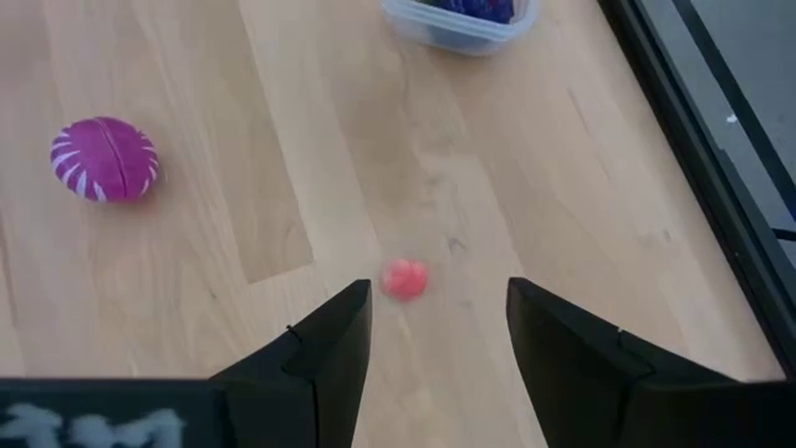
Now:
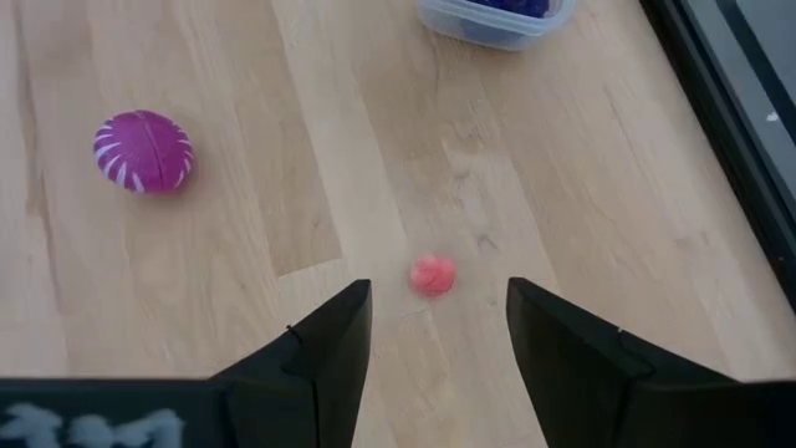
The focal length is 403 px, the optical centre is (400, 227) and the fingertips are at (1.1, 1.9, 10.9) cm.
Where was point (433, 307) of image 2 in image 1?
[406, 310]
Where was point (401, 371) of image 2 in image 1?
[375, 376]
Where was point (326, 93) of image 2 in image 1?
[295, 97]
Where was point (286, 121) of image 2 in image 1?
[255, 125]
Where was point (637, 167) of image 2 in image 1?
[601, 168]
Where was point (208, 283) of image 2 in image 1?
[176, 293]
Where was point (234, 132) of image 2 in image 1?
[201, 138]
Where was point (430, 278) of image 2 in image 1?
[403, 281]
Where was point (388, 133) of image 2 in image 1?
[359, 138]
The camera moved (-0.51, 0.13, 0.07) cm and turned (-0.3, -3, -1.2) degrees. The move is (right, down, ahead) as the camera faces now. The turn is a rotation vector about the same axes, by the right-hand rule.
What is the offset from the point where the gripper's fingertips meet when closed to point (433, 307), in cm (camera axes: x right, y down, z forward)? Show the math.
Same point in image 1: (406, 310)
Lens distortion: small
Corrected for the turn = (406, 310) rotated by (0.3, 3, 1.2) degrees = (425, 308)
Parallax in x = 425 - 433 = -8 px, too small to triangulate
Depth ≈ 27.5 cm
Right of the camera = (x - centre x) × depth / focal length = (433 - 400) × 27.5 / 403 = 2.3 cm
Down from the camera = (y - centre y) × depth / focal length = (307 - 227) × 27.5 / 403 = 5.5 cm
From the fingertips = (right, down, depth) - fingertips = (2.3, 5.5, 27.5) - (1.1, 1.9, 10.9) = (1.2, 3.6, 16.6) cm
Between the fingers? no
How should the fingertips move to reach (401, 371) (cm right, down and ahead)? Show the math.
Same point in image 1: (375, 376)
Lens distortion: small
Corrected for the turn = (375, 376) rotated by (0.3, 3, 1.2) degrees = (393, 373)
Parallax in x = 393 - 401 = -8 px, too small to triangulate
Depth ≈ 26.4 cm
Right of the camera = (x - centre x) × depth / focal length = (401 - 400) × 26.4 / 403 = 0.1 cm
Down from the camera = (y - centre y) × depth / focal length = (371 - 227) × 26.4 / 403 = 9.4 cm
From the fingertips = (right, down, depth) - fingertips = (0.1, 9.4, 26.4) - (1.1, 1.9, 10.9) = (-1.0, 7.5, 15.5) cm
Between the fingers? no
